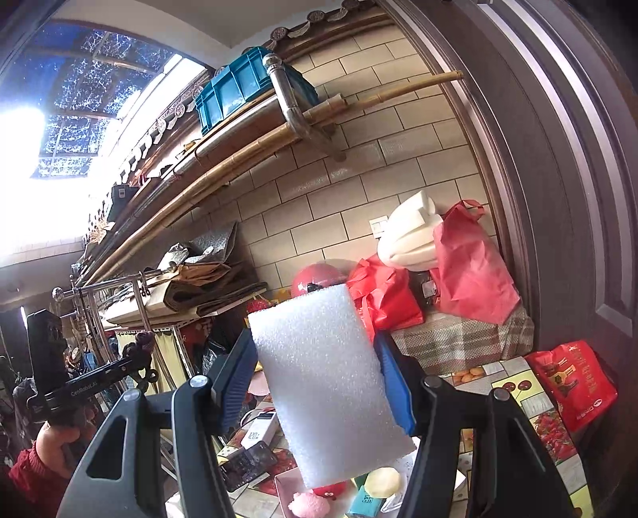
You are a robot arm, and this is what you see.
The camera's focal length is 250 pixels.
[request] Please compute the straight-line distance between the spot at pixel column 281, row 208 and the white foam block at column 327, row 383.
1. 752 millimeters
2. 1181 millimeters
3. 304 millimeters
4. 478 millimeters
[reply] 2.
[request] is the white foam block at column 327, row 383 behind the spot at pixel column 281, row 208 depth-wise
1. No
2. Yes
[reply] 1.
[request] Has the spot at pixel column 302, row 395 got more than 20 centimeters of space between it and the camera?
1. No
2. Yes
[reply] 1.
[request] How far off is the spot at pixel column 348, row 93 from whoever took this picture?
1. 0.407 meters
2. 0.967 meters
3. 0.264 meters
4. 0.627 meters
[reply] 2.
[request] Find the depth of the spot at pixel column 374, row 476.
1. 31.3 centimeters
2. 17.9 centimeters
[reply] 1.
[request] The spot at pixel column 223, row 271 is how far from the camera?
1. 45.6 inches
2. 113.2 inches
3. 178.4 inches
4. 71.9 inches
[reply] 1.
